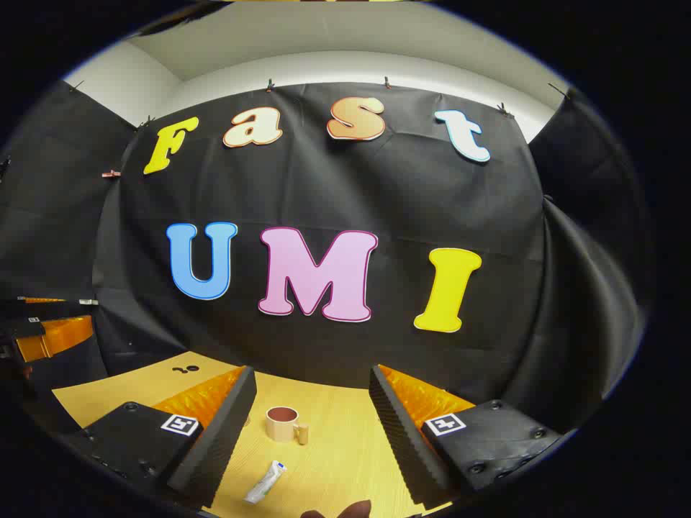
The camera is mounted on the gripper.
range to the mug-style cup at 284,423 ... 37.0 cm
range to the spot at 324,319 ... 68.7 cm
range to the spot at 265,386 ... 65.9 cm
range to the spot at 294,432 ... 38.5 cm
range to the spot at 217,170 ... 68.4 cm
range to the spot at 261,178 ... 68.1 cm
